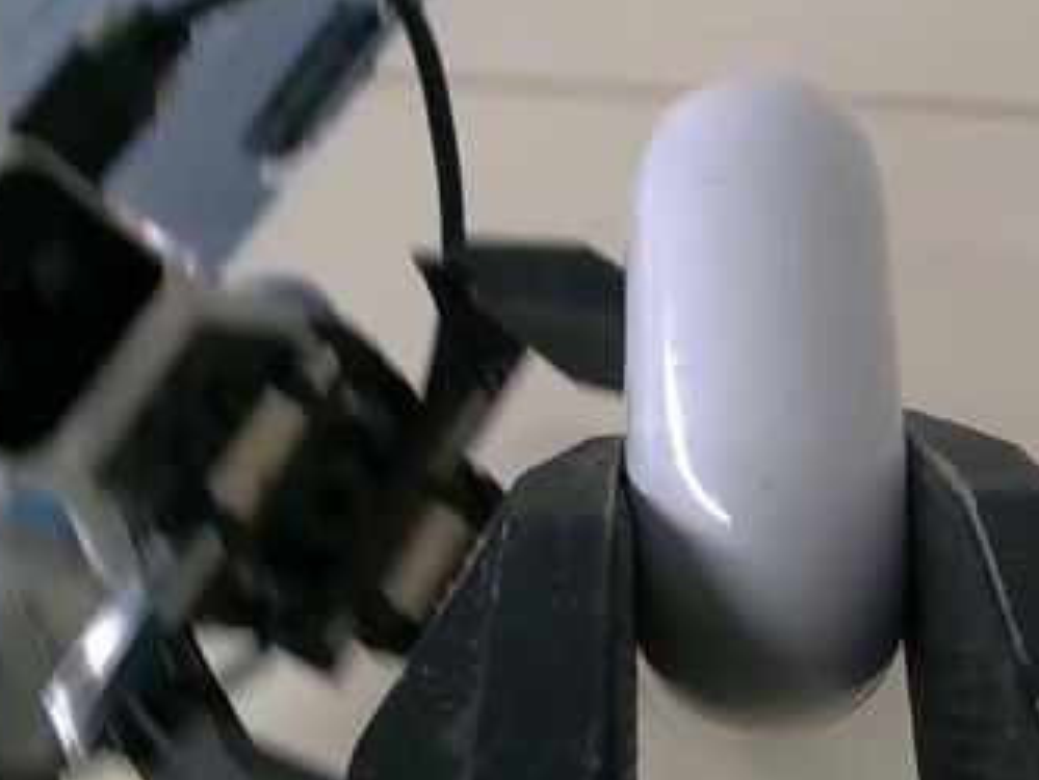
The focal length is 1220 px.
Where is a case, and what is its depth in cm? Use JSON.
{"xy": [759, 369], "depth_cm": 8.7}
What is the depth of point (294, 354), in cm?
20.0
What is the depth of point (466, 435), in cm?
21.7
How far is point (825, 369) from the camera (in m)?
0.088
